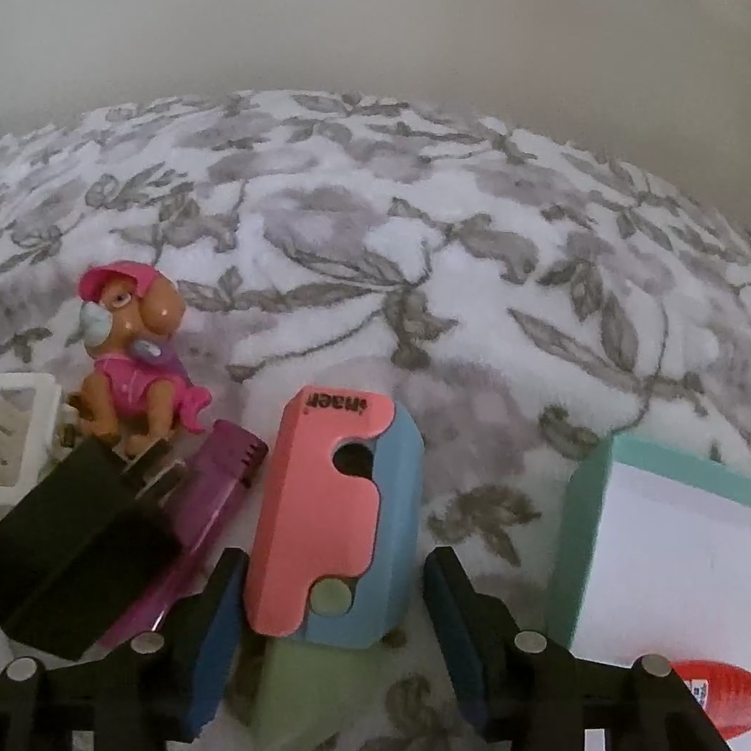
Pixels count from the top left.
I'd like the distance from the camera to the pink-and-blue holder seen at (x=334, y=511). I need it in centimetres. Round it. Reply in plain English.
Along the camera's viewing axis, the pink-and-blue holder seen at (x=334, y=511) is 11 cm out.
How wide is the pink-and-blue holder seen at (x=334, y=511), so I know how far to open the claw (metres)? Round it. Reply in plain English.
To grasp the pink-and-blue holder seen at (x=334, y=511), the gripper must open about 0.04 m.
